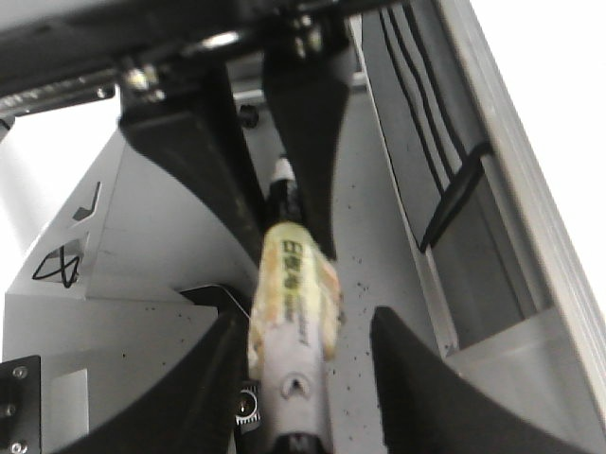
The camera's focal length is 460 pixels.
how far behind the spot at <286, 189>, depth-wise, is the spot at <537, 145>, in metres?
Answer:
0.123 meters
How far apart are the spot at <497, 128> and the spot at <175, 155> in real space, point to point, in metres?
Answer:
0.239 meters
How far off is the spot at <69, 366> from whoever took this picture, in metres?
Answer:
0.494 meters
How far away from the viewer does the spot at <537, 360> sit, in metres?
Answer:
0.386 meters
